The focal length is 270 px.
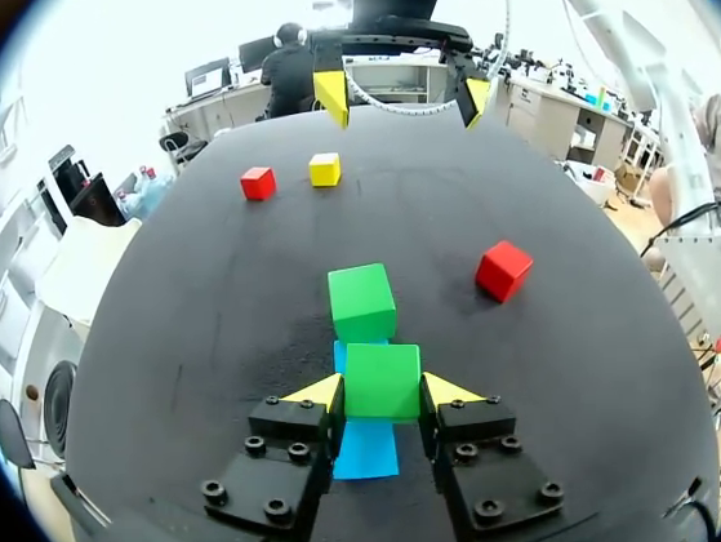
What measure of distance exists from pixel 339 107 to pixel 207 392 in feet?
0.686

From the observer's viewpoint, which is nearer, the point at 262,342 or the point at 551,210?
the point at 262,342

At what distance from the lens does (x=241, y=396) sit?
0.156 m

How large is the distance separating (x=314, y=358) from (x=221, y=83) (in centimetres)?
279.3

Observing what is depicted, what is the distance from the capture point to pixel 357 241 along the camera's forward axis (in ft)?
0.808

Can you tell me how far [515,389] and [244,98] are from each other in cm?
275.2

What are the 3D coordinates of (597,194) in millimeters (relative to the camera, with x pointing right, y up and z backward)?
(1789, 603, -1416)

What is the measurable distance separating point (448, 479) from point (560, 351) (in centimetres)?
15.8

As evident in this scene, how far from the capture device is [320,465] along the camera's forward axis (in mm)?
65

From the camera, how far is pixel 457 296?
0.647 feet

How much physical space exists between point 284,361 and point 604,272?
0.308 meters

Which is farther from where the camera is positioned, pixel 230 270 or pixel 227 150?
pixel 227 150

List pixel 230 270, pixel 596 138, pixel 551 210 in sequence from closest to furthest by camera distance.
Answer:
pixel 230 270 → pixel 551 210 → pixel 596 138

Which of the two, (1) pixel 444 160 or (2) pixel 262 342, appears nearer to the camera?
(2) pixel 262 342

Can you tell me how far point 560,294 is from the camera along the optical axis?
0.187 meters

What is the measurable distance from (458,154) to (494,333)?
298 mm

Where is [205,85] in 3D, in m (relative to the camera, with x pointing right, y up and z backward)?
(-1.516, 1.750, -1.825)

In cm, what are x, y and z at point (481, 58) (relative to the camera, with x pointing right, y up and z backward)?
(95.1, 176.3, -155.8)

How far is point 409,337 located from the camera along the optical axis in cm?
17.9

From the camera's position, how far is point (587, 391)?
5.04 inches

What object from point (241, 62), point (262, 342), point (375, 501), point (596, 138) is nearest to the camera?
point (375, 501)

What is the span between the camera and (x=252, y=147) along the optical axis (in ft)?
1.480

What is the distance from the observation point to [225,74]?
72.91 inches
